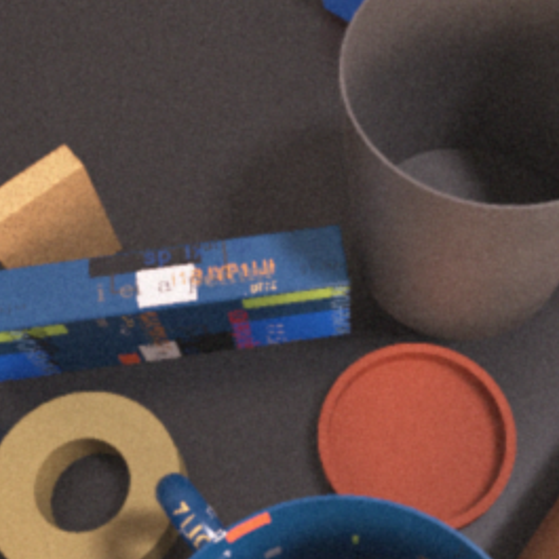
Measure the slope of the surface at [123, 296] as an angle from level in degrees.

~0 degrees

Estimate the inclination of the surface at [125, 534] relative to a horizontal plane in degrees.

~0 degrees

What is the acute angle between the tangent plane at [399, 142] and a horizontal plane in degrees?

~86 degrees

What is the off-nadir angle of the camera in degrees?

~26 degrees

